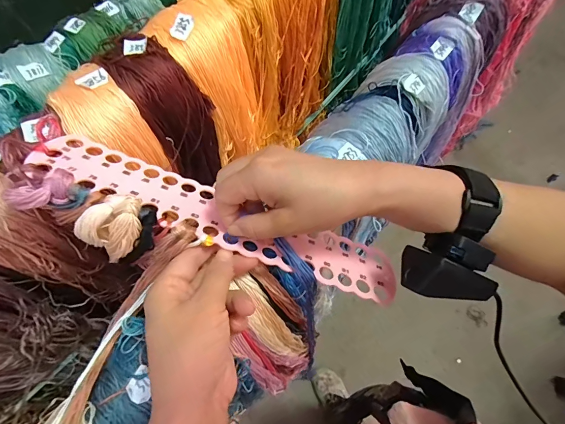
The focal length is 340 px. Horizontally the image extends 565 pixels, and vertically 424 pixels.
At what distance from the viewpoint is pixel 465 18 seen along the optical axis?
14.73 inches

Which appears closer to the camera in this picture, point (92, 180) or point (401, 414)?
point (92, 180)

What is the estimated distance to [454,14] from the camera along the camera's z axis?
1.234 ft

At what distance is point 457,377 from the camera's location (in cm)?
110.2

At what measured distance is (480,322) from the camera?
114.6 centimetres

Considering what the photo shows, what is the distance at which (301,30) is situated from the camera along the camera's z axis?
0.388m

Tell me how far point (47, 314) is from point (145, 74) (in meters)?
0.240

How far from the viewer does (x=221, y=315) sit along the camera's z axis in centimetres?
20.5

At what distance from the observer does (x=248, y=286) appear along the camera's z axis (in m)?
0.268

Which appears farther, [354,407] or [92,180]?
[354,407]

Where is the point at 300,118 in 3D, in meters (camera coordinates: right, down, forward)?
(0.026, -0.140, 0.502)

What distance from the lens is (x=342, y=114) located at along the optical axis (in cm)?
34.0

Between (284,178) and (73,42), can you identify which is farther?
(73,42)

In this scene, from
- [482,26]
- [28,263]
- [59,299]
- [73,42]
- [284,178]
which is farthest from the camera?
[73,42]

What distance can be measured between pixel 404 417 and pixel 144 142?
1.265ft

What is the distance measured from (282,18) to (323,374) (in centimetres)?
107.6

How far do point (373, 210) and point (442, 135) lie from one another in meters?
0.340

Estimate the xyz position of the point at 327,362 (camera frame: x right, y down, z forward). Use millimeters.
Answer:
(155, 510, 1140)

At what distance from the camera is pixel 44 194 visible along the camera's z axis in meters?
0.225

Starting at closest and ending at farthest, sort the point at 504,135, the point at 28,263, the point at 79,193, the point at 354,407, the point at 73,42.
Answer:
the point at 79,193
the point at 28,263
the point at 73,42
the point at 354,407
the point at 504,135

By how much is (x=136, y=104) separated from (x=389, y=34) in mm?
488

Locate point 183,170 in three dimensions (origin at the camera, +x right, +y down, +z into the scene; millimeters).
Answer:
(-107, -45, 363)

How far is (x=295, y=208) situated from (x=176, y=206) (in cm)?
9.8
